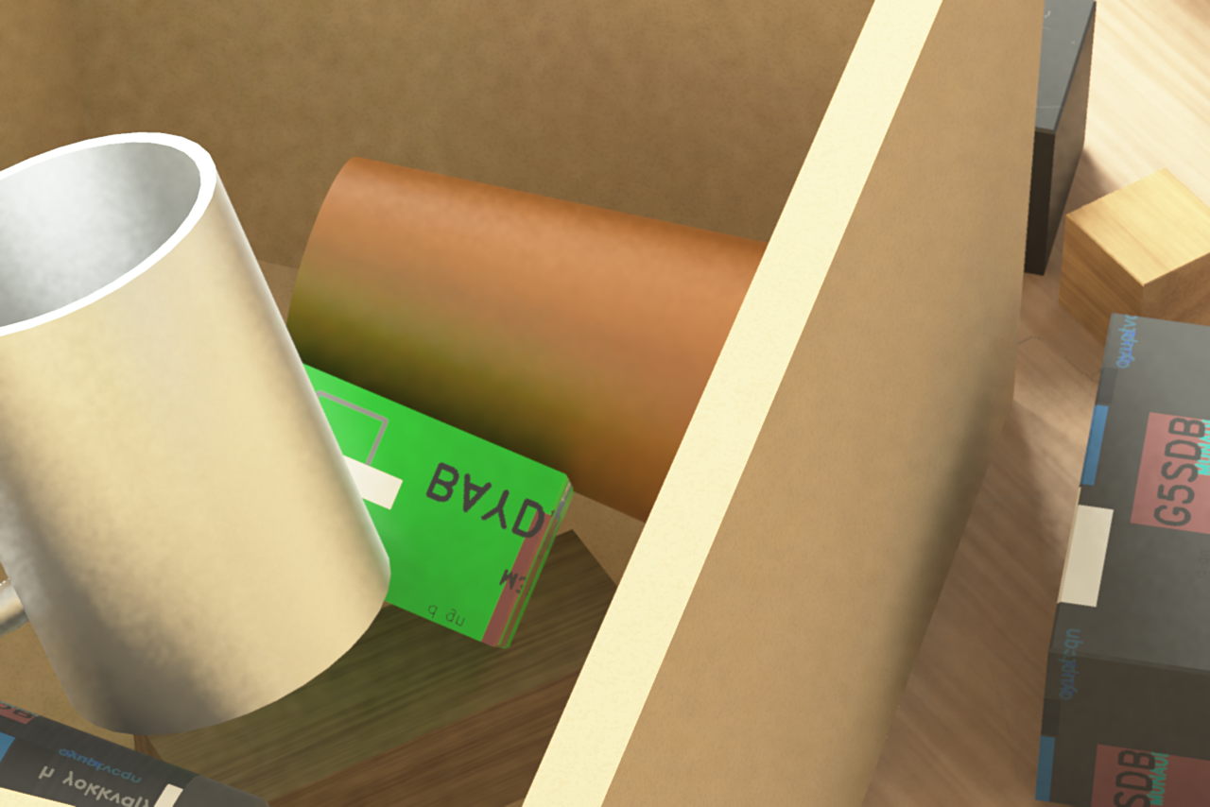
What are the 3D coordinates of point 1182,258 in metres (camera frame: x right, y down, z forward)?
(0.146, -0.037, 1.245)

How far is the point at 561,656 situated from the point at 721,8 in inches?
6.38

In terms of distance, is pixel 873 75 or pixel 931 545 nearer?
pixel 873 75

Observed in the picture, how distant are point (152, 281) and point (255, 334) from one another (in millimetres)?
32

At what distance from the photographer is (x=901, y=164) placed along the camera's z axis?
1.02m

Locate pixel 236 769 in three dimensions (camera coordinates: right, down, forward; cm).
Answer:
(-8.3, 8.3, 111.5)

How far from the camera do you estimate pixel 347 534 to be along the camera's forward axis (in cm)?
101.9

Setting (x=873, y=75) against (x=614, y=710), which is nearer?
(x=614, y=710)

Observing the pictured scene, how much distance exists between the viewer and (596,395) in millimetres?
1101

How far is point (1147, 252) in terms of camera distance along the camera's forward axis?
1.25 meters

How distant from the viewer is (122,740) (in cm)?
117.1

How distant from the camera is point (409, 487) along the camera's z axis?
1.08m

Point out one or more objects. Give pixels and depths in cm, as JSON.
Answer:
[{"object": "block", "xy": [1138, 256], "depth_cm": 124.5}]

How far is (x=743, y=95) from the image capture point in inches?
46.99

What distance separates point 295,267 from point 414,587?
22.8cm

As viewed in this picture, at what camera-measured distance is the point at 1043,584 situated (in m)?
1.21

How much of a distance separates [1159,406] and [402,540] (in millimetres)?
206
